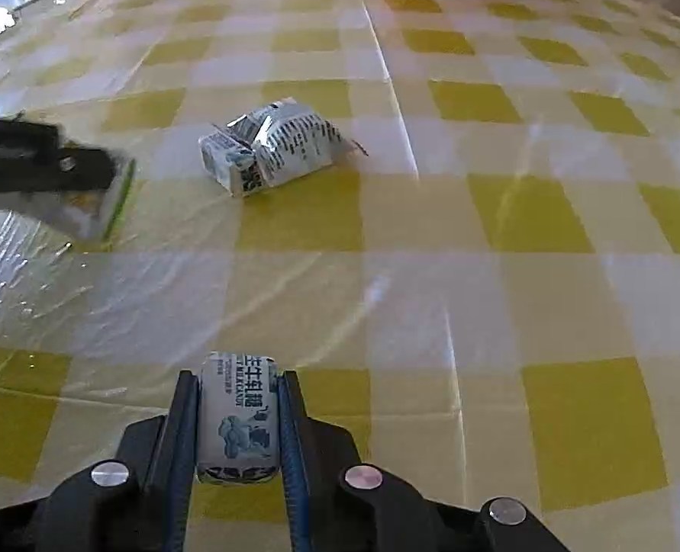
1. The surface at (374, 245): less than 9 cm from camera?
Nope.
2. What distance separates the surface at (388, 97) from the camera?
29.5 cm.
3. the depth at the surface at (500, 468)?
14.0 cm.
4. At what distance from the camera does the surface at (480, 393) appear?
15.8 cm.
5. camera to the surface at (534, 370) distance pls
16.4 cm.
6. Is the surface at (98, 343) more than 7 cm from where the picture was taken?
Yep.
